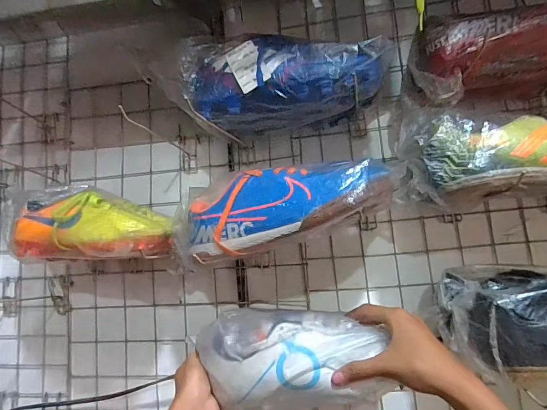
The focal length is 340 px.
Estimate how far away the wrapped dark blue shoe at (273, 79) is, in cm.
46.9
